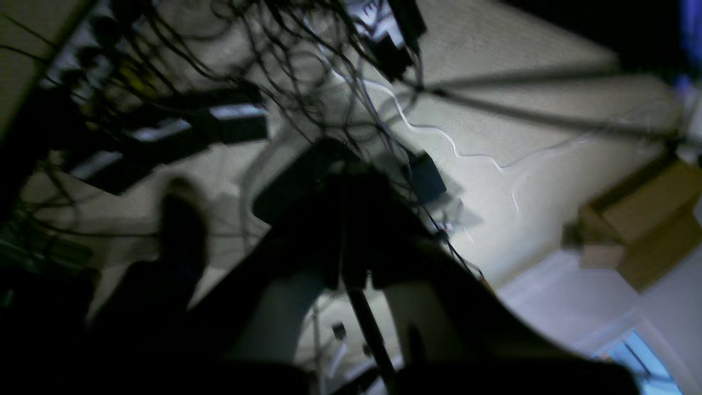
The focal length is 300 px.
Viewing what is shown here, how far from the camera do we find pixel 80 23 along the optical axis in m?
0.433

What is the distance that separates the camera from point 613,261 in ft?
4.062

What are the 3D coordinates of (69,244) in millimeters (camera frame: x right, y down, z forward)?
(-645, 98, 660)

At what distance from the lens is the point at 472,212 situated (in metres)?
1.072

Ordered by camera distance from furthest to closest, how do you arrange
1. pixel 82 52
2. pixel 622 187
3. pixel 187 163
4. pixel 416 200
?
pixel 622 187, pixel 416 200, pixel 187 163, pixel 82 52

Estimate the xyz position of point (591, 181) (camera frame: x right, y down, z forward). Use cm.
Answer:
(94.8, -7.8, 119.6)

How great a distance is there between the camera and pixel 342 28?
0.551 metres

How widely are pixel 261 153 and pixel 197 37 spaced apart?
0.245m

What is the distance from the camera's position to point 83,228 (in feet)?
2.115

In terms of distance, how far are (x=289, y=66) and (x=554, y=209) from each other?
1.214 metres

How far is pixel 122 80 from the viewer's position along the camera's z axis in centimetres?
49.3

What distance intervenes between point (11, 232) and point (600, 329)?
189.6 cm

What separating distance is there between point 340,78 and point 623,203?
1.194m

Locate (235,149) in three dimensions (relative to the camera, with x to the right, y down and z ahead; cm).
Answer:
(-26.1, -11.0, 63.8)

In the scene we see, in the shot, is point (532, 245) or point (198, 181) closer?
point (198, 181)

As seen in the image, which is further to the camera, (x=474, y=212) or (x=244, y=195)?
(x=474, y=212)

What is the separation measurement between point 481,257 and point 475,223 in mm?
261

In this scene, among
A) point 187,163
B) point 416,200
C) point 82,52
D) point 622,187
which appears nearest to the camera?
point 82,52

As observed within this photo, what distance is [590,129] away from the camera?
3.196 feet

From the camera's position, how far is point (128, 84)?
49.9cm

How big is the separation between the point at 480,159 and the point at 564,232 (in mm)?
849

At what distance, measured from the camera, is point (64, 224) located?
62.3 cm

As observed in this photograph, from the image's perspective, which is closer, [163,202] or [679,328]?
[163,202]
